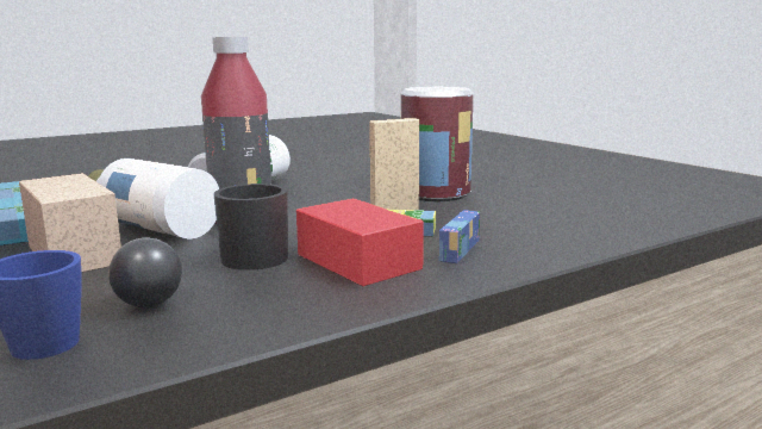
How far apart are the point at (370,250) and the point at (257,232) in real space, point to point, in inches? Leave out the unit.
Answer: 3.4
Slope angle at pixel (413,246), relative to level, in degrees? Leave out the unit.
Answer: 90
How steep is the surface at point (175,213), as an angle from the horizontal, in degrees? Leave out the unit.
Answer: 90
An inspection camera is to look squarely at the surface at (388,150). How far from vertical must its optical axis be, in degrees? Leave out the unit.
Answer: 90
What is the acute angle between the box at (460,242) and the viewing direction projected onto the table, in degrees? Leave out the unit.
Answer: 24
